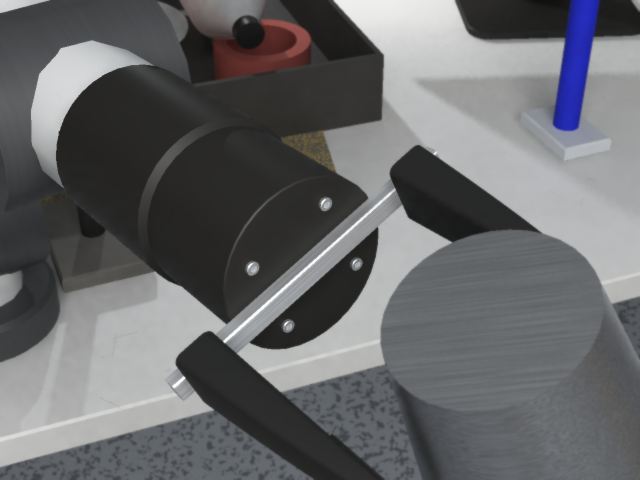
- pixel 599,53 depth value: 1240 millimeters
- more distant of pixel 333,16 / pixel 499,300: Pixel 333,16
- pixel 512,353 camera distance: 253 millimeters
